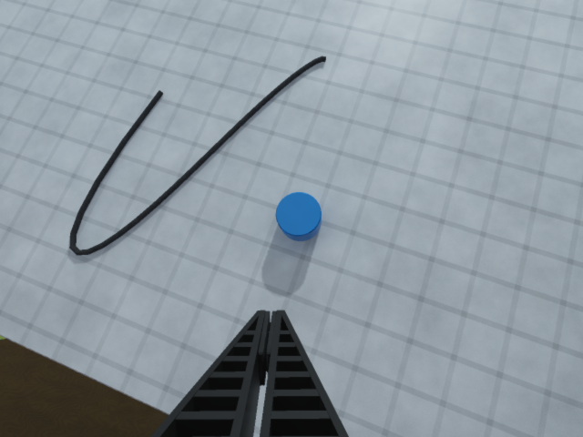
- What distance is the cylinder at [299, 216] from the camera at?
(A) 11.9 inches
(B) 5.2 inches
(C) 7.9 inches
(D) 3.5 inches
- (A) 11.9 inches
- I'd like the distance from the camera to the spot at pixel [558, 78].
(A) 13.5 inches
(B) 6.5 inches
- (A) 13.5 inches
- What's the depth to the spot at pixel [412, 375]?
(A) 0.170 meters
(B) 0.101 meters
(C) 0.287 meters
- (C) 0.287 meters
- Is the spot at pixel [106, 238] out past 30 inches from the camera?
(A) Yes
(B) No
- (B) No
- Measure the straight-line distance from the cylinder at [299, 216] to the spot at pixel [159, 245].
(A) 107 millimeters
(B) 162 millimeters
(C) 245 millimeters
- (B) 162 millimeters
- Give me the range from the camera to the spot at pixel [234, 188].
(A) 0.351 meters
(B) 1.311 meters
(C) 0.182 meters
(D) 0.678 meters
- (A) 0.351 meters
